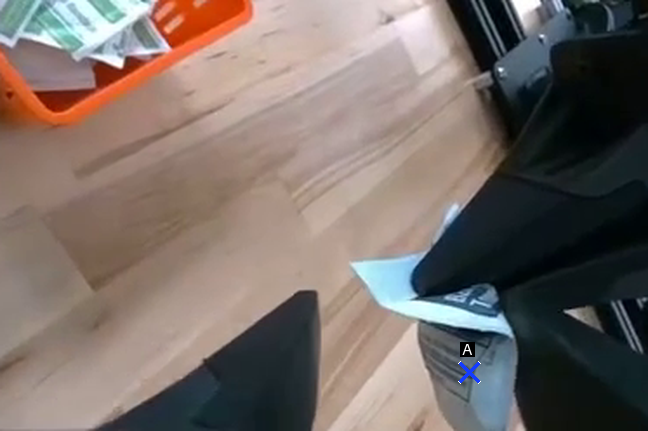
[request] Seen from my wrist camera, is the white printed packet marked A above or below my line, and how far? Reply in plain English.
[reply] A correction of 0.4 inches down.
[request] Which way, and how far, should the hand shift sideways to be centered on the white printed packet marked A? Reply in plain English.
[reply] Probably 0.4 inches right.
